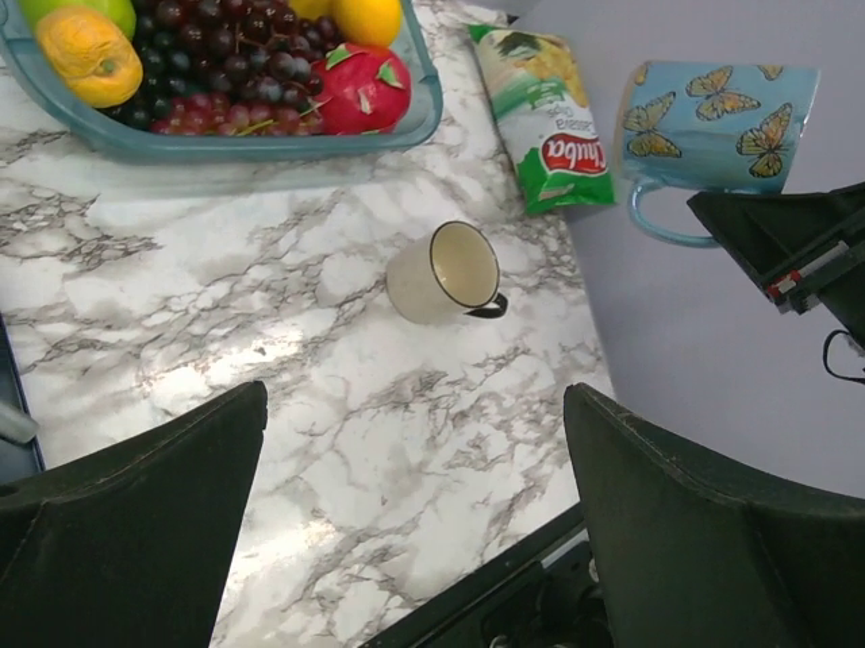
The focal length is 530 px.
### Horizontally, relative to the mug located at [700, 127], is the blue tray located at [115, 141] left or right in the picture?
Options: left | right
left

### Would the fingertips undershoot the level of the blue tray located at [115, 141] were the gripper moved 40 cm forward along its axis?
Options: Yes | No
No

### Would the fingertips end up short of the mug if the gripper moved forward exactly 10 cm?
Options: Yes | No
Yes

